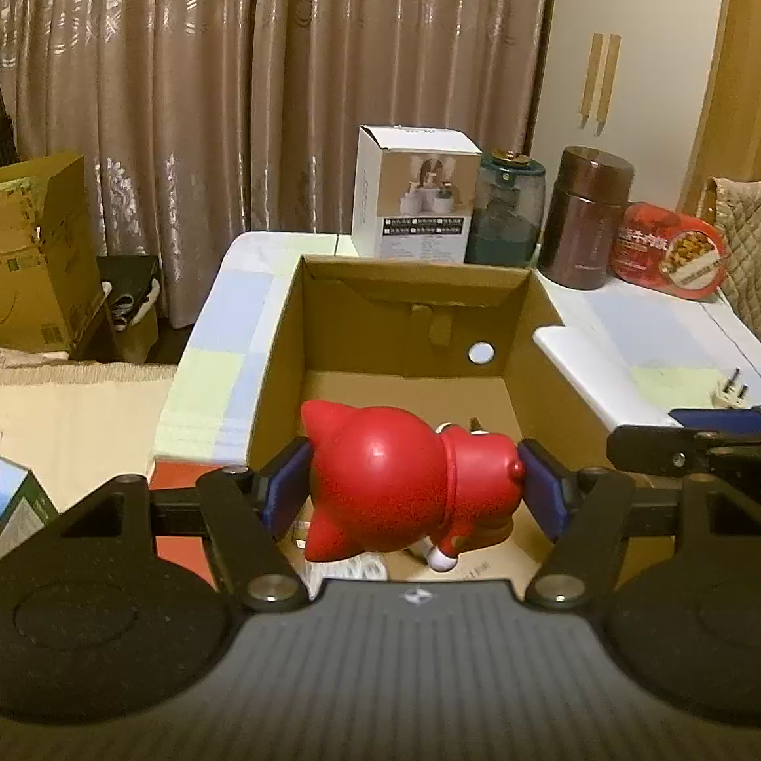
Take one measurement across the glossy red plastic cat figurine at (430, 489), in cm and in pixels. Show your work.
True size ≈ 5.9 cm
Opposite edges: (313, 480), (521, 497)
Size in pixels = √((521 - 313)² + (497 - 480)²) = 209 px
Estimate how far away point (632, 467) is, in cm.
17.1
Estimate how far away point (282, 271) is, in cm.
64.5
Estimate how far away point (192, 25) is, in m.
1.150
